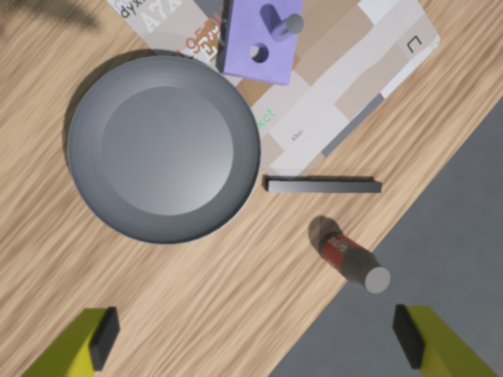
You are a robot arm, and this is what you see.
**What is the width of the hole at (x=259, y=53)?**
0.8 inches

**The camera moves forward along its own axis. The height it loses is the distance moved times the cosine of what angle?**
18 deg

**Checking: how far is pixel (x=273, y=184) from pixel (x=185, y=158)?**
4.2 inches

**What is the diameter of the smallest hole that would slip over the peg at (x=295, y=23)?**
0.7 inches

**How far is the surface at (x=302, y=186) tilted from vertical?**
90 deg

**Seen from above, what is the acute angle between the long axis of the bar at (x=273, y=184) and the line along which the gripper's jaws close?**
4 deg

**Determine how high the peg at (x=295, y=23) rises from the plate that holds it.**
1.9 inches

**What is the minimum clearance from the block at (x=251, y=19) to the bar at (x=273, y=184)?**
4.3 inches

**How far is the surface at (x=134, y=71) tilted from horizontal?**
42 deg

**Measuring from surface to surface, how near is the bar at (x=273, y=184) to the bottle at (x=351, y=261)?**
2.2 inches

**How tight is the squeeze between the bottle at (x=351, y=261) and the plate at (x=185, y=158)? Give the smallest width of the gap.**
4.9 inches

